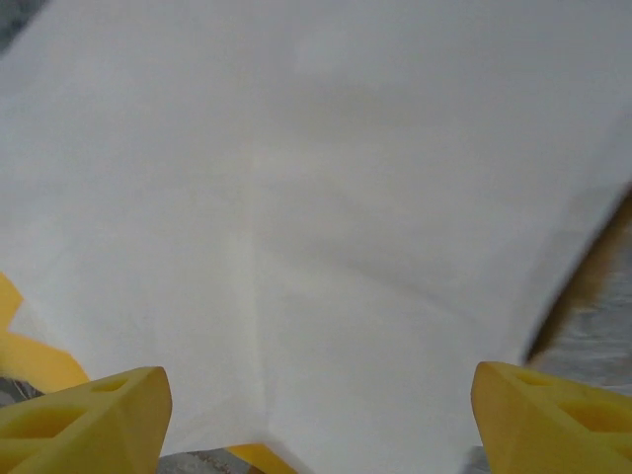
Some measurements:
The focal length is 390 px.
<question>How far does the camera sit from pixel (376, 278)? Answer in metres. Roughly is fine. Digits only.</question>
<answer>0.16</answer>
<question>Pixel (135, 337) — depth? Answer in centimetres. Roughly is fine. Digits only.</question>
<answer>18</answer>
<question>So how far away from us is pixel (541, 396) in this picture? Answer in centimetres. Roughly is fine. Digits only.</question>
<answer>7</answer>
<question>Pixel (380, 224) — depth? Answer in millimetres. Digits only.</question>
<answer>156</answer>
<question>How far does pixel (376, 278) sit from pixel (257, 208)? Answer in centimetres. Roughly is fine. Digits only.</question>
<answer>6</answer>
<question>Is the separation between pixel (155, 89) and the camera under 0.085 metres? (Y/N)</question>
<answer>N</answer>
